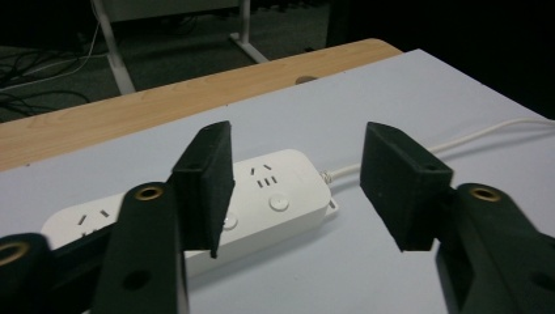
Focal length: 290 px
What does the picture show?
Two black gripper fingers are held over a table with a white power strip on it.
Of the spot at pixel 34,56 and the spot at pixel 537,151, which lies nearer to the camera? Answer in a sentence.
Of the spot at pixel 34,56 and the spot at pixel 537,151, the one in front from the camera's view is the spot at pixel 537,151.
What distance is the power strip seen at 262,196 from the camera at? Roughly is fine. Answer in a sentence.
The camera sees the power strip seen at 262,196 at a depth of 22 cm.
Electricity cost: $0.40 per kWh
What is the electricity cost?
$0.40 per kWh
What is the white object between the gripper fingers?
A power strip
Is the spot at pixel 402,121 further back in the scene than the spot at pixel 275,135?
Yes.
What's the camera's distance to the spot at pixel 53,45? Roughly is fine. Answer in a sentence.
The spot at pixel 53,45 is at a depth of 146 cm.
